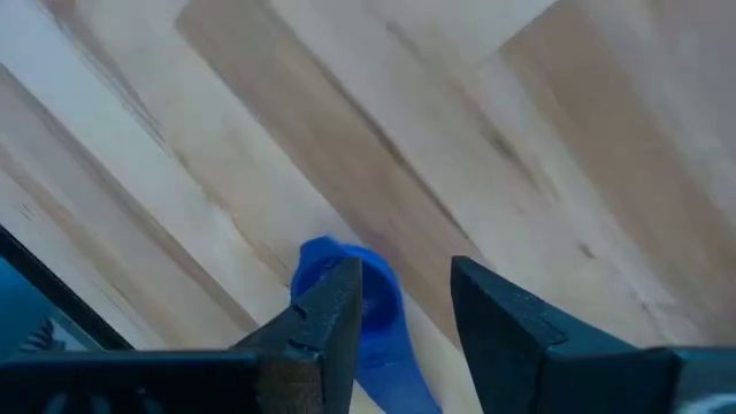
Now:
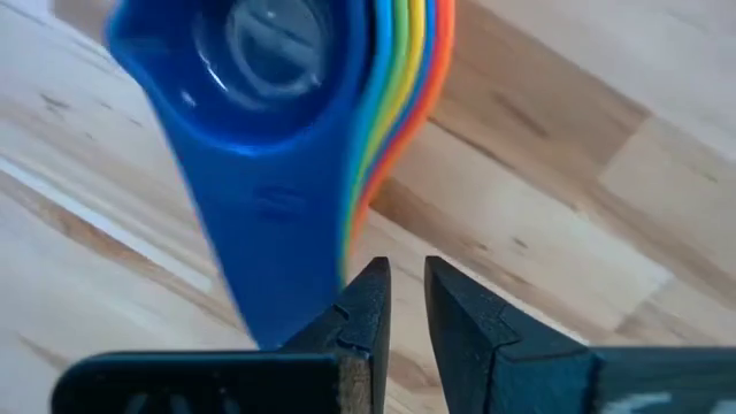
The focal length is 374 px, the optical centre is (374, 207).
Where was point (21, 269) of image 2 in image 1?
out of view
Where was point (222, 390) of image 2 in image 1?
on the gripper
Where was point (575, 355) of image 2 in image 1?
on the gripper
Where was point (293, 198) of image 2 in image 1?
moved
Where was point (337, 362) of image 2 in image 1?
on the gripper
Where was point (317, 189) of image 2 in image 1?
moved
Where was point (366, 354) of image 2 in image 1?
on the gripper
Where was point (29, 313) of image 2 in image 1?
out of view
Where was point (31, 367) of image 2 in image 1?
out of view
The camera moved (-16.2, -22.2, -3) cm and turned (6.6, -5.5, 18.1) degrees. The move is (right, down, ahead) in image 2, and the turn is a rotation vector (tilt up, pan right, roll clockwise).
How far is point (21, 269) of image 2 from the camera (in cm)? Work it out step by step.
In image 1: out of view, so can't triangulate
Depth ≈ 21.1 cm
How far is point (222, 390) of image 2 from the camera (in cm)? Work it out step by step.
In image 1: it moves with the camera, so can't triangulate
Depth ≈ 3.6 cm
